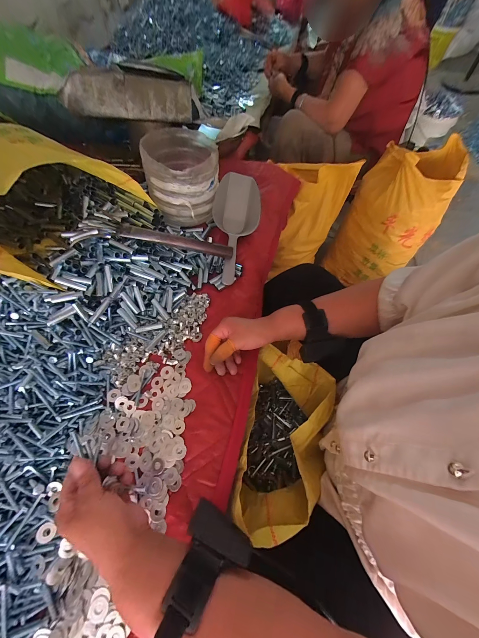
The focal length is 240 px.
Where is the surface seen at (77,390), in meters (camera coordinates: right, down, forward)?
(-0.265, 0.118, 0.394)

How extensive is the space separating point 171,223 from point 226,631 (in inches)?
24.13

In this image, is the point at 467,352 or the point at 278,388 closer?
the point at 467,352

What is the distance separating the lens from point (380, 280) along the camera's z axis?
15.12 inches

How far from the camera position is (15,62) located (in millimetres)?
551

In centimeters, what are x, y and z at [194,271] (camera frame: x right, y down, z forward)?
(-9.7, -10.2, 51.8)

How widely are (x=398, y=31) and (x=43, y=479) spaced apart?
4.314 feet

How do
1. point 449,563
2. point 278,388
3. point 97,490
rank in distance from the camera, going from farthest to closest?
point 278,388 → point 97,490 → point 449,563

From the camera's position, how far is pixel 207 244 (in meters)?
0.484

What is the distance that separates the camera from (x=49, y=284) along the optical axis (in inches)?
15.91

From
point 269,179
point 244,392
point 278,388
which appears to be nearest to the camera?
point 244,392

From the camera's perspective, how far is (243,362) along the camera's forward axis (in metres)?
0.437

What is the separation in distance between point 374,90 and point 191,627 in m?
1.234

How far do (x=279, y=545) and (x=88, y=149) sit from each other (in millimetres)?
1023

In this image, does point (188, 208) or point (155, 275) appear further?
point (188, 208)

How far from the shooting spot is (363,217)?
0.829 metres

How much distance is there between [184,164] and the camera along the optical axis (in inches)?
22.68

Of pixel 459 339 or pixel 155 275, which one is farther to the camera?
pixel 155 275

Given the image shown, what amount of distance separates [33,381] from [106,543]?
269mm

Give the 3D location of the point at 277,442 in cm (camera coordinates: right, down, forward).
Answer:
(8.1, 26.5, 51.6)

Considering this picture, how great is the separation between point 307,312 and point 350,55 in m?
0.850

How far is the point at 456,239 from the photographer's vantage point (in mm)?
1336

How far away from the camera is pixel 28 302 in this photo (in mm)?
405
